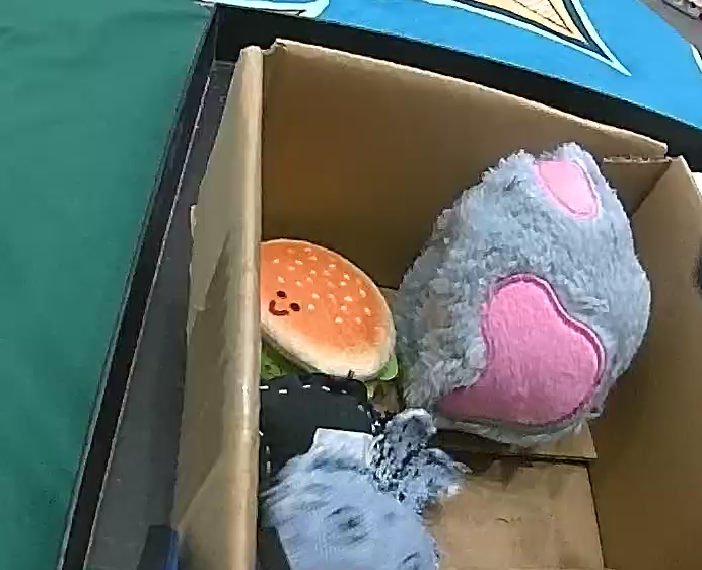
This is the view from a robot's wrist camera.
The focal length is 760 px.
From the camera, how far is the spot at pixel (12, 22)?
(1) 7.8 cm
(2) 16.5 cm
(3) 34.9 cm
3
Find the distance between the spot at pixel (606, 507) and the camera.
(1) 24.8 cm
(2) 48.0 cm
1
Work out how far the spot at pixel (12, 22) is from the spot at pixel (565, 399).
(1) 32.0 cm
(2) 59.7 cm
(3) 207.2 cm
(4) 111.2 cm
1
